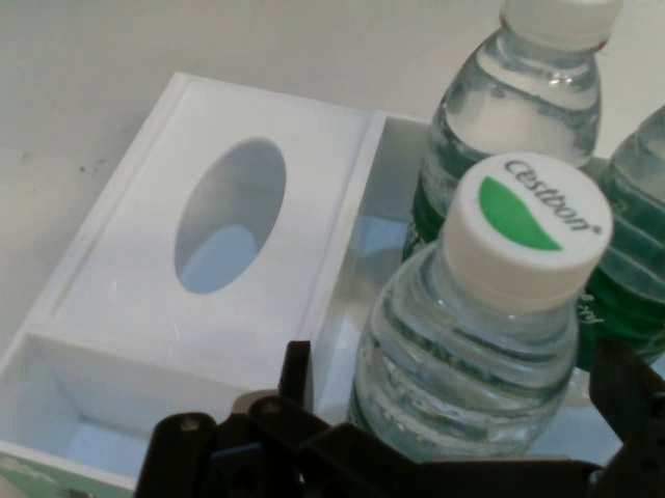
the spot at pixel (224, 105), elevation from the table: 3.0 inches
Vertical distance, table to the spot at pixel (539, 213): 7.5 inches
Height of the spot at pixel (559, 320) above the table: 6.5 inches
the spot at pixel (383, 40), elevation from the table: 0.0 inches
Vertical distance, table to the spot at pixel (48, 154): 0.0 inches
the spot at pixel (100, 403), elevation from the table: 1.2 inches
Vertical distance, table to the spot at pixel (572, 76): 6.3 inches
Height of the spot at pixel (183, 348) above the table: 3.0 inches
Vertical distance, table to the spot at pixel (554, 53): 6.7 inches
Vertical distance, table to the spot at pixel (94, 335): 3.1 inches
